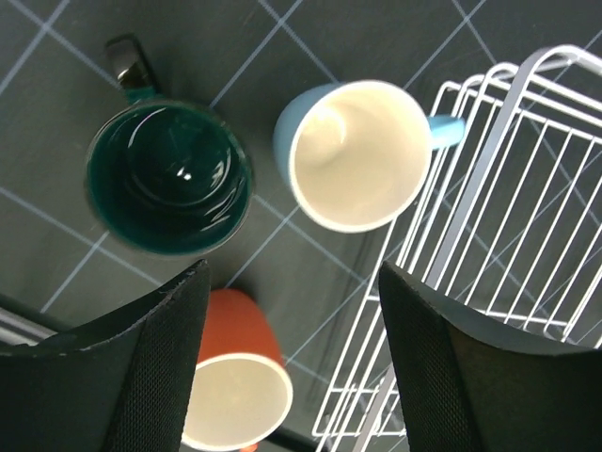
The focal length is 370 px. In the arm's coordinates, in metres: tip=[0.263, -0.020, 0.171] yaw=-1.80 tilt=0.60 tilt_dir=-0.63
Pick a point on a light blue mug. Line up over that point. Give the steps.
Light blue mug: at (354, 143)
Going straight down, the gripper lands at: (243, 186)
Error right in the picture ≈ 0.082 m
Error up in the picture ≈ 0.035 m
Picture right, in the arm's axes = (cos(yaw), sin(yaw)) = (cos(-1.80), sin(-1.80)) = (-0.227, -0.974)
Picture up, in the arm's axes = (-sin(yaw), cos(yaw)) = (0.974, -0.227)
Move = error right * picture right + error up * picture up = 0.082 * (-0.227, -0.974) + 0.035 * (0.974, -0.227) = (0.015, -0.088) m
New position = tip + move = (0.263, -0.020) + (0.015, -0.088) = (0.278, -0.108) m
Length of the move = sqrt(0.015^2 + (-0.088)^2) = 0.089 m
Already lined up (within 0.02 m)? 0.089 >= 0.02, so no
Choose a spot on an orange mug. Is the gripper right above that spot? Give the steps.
Orange mug: at (241, 395)
Going straight down, the gripper lands at: (243, 186)
Error right in the picture ≈ -0.017 m
Error up in the picture ≈ -0.148 m
Picture right, in the arm's axes = (cos(yaw), sin(yaw)) = (cos(-1.80), sin(-1.80)) = (-0.227, -0.974)
Picture up, in the arm's axes = (-sin(yaw), cos(yaw)) = (0.974, -0.227)
Move = error right * picture right + error up * picture up = -0.017 * (-0.227, -0.974) + (-0.148) * (0.974, -0.227) = (-0.140, 0.050) m
New position = tip + move = (0.263, -0.020) + (-0.140, 0.050) = (0.123, 0.030) m
Length of the move = sqrt((-0.140)^2 + 0.050^2) = 0.149 m
Lined up (within 0.02 m)? 0.149 >= 0.02, so no
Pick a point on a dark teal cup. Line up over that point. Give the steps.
Dark teal cup: at (167, 171)
Going straight down, the gripper lands at: (243, 186)
Error right in the picture ≈ -0.055 m
Error up in the picture ≈ 0.016 m
Picture right, in the arm's axes = (cos(yaw), sin(yaw)) = (cos(-1.80), sin(-1.80)) = (-0.227, -0.974)
Picture up, in the arm's axes = (-sin(yaw), cos(yaw)) = (0.974, -0.227)
Move = error right * picture right + error up * picture up = -0.055 * (-0.227, -0.974) + 0.016 * (0.974, -0.227) = (0.028, 0.050) m
New position = tip + move = (0.263, -0.020) + (0.028, 0.050) = (0.291, 0.030) m
Length of the move = sqrt(0.028^2 + 0.050^2) = 0.057 m
Already lined up (within 0.02 m)? 0.057 >= 0.02, so no
